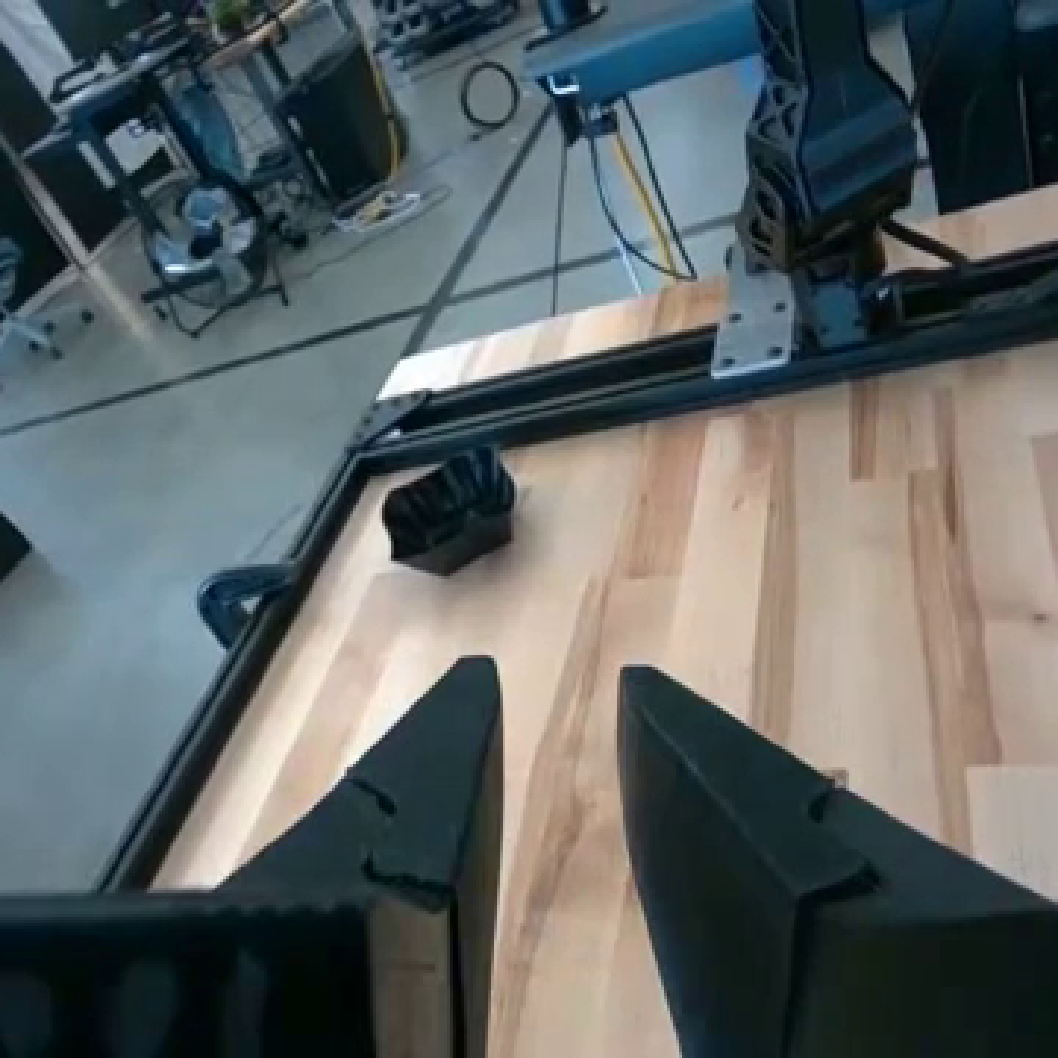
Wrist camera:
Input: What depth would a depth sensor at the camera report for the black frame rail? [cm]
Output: 61.8 cm.
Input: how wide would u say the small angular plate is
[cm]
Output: 8.5 cm.
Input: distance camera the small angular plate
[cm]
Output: 60.0 cm.
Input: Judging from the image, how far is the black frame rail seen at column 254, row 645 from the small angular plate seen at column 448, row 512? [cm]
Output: 15.4 cm.
